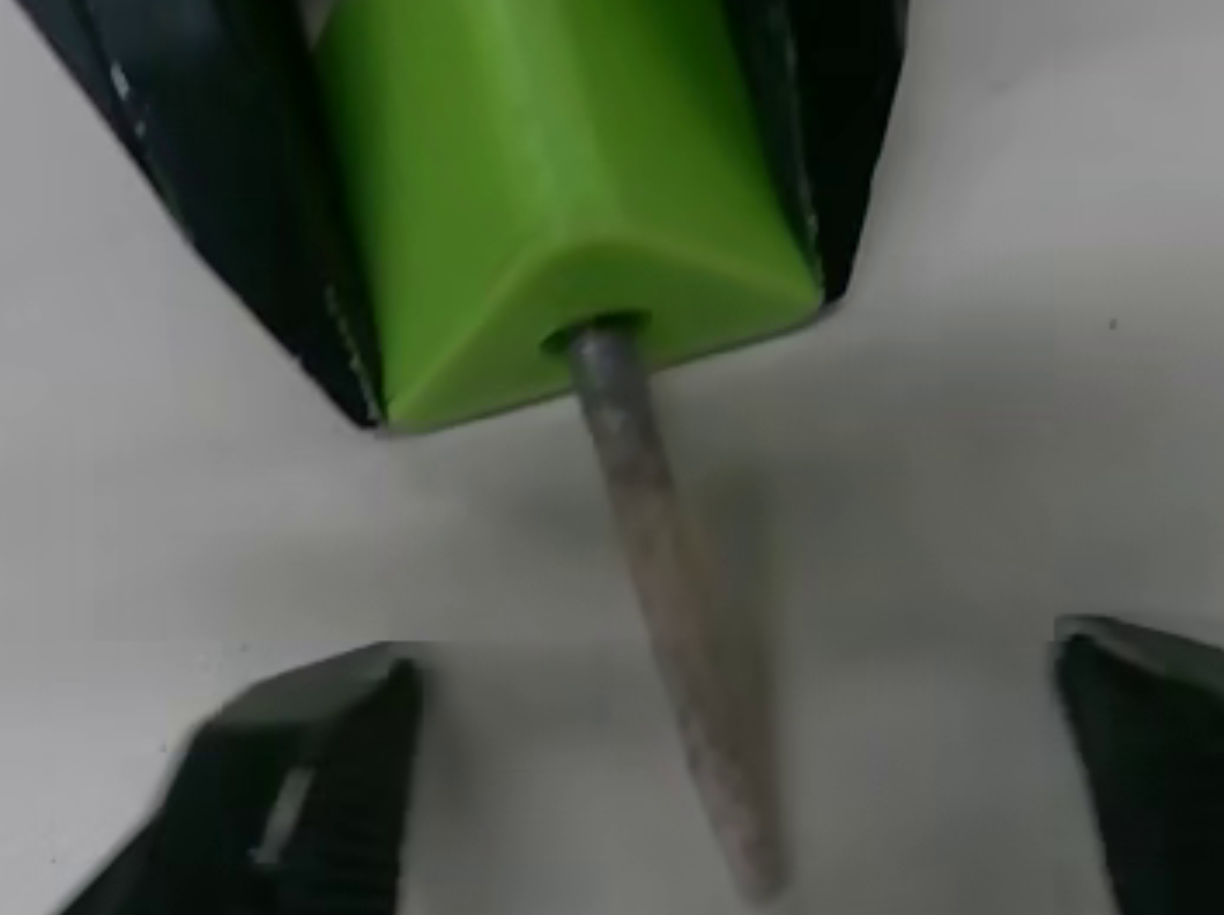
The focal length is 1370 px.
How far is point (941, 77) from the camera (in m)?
0.10
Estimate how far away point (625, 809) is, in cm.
10.0
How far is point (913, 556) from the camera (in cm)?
9.8
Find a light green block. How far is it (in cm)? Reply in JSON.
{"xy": [553, 154], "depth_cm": 7.6}
